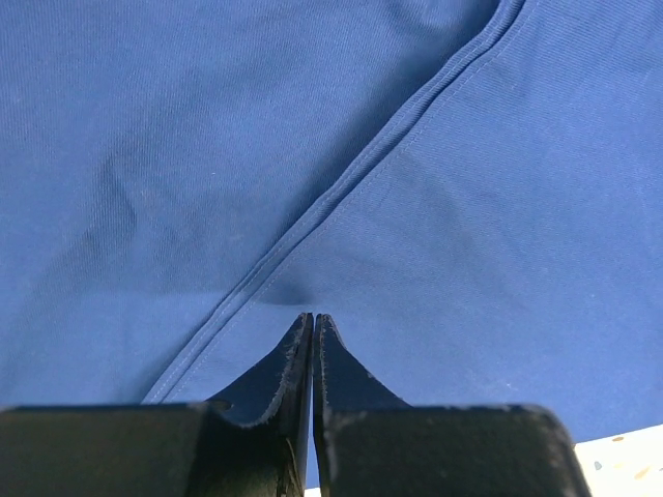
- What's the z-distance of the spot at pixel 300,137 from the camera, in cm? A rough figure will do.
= 14
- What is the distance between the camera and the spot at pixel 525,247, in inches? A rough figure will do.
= 6
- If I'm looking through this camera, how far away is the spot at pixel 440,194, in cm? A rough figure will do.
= 15
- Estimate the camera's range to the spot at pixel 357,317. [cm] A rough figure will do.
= 17
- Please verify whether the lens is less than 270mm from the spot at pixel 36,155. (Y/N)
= Y
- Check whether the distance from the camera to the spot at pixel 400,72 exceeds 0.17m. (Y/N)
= N
